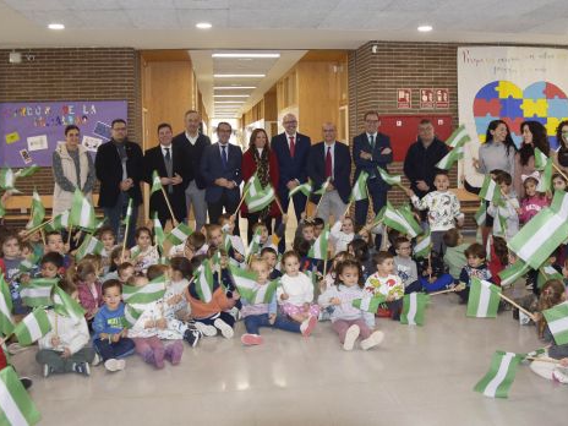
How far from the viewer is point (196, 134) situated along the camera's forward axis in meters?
7.79

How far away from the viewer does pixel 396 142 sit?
10.9 meters

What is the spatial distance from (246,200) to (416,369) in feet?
10.6

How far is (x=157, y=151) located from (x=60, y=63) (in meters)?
4.34

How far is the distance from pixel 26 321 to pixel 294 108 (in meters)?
10.9

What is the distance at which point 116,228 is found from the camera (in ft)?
24.8

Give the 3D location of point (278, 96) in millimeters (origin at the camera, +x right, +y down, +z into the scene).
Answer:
(-139, -2984, 17446)

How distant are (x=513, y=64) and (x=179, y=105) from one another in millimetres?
6140

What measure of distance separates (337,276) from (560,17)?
517cm

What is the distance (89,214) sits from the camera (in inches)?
227

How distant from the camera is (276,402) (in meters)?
3.79

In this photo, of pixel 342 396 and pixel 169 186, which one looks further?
pixel 169 186

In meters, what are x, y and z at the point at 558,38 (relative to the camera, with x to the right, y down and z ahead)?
(4.31, -2.74, 10.63)

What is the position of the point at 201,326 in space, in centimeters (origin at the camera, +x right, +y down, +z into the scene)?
(-63, 86, 522)

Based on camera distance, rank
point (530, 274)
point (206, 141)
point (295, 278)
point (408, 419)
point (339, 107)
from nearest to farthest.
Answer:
point (408, 419) → point (295, 278) → point (530, 274) → point (206, 141) → point (339, 107)

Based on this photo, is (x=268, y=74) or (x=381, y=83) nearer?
(x=381, y=83)

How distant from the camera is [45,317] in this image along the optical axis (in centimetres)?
374

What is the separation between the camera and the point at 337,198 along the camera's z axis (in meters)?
7.78

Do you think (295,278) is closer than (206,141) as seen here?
Yes

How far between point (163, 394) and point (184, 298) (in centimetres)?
147

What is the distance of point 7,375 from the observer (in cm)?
285

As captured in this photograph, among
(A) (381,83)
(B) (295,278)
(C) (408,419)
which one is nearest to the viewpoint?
(C) (408,419)

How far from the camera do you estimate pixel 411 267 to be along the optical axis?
6.39 metres
